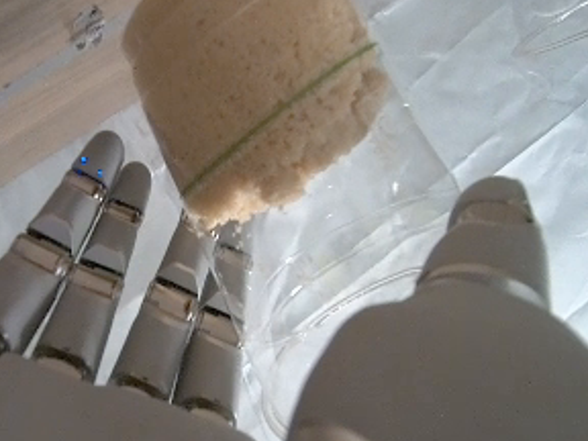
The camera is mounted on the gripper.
From where this photo was taken, how far away is pixel [78, 5]? Report lengths in mm. Roughly is fine. Reply in plain English.
Answer:
It's roughly 194 millimetres from the lens.
The sugar @ [254, 62] — depth? Report lengths in mm. Roughly is fine. Reply in plain English.
Answer:
It's 110 millimetres away.
Pixel [570, 158]: less than 330 millimetres from camera? (Y/N)
Answer:
N
Determine whether pixel [9, 143] or pixel [209, 372] is closer to the camera. Reply in plain English.
Answer:
Pixel [209, 372] is closest.
How far does pixel [152, 11] lie from the point of view of this shot? Report lengths in mm. Roughly is fine. Reply in plain English.
Answer:
Roughly 112 millimetres.
What's the distance to pixel [76, 225] from the camera position? Report lengths in mm. Roughly is fine. Reply in plain English.
Answer:
116 millimetres.
